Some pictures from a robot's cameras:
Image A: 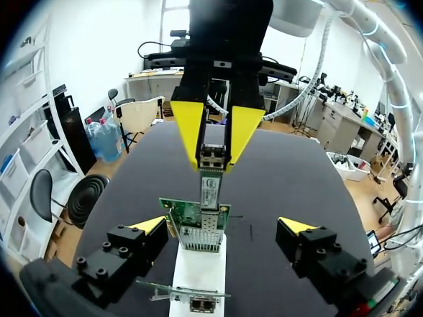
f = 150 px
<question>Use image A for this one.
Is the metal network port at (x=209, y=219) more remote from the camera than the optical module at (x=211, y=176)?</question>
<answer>Yes.</answer>
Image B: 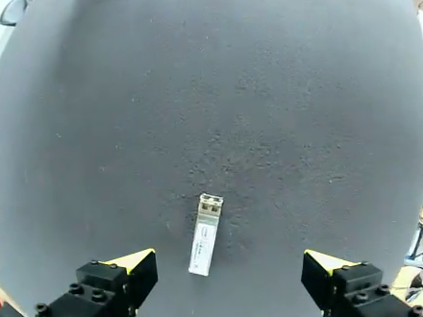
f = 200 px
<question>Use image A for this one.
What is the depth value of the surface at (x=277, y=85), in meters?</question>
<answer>Around 2.20 meters.</answer>
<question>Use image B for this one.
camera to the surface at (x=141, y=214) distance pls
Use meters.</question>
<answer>Around 0.14 meters.</answer>
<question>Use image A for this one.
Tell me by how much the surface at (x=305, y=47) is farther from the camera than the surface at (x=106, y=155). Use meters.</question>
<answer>Around 0.37 meters.</answer>
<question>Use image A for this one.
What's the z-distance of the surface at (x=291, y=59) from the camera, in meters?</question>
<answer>Around 2.06 meters.</answer>
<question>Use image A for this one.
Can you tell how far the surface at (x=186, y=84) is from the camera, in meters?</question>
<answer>Around 0.12 meters.</answer>
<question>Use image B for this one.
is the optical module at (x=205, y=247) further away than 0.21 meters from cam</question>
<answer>No.</answer>
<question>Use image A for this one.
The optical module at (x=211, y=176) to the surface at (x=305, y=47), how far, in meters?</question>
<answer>Around 3.20 meters.</answer>
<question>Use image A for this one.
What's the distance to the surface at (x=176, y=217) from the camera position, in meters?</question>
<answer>Around 0.15 meters.</answer>
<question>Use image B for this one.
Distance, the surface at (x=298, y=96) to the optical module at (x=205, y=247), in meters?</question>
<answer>Around 0.12 meters.</answer>
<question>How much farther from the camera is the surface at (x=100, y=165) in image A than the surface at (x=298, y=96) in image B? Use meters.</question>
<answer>1.31 meters.</answer>
